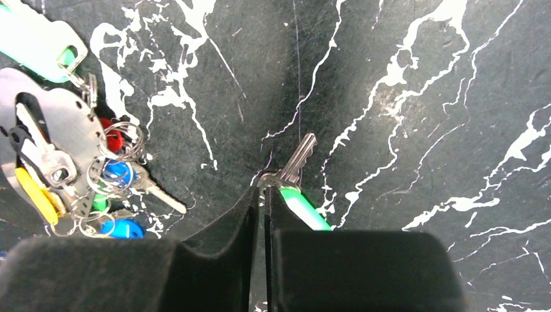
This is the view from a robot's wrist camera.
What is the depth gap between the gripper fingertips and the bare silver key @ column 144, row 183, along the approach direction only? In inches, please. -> roughly 0.9 in
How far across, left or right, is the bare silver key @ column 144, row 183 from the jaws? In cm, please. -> 7.7 cm left
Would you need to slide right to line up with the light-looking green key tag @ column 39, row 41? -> no
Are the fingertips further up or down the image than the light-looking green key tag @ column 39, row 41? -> down
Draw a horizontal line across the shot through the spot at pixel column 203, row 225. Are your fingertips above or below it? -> above
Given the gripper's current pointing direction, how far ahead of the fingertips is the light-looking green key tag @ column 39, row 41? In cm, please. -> roughly 5.2 cm
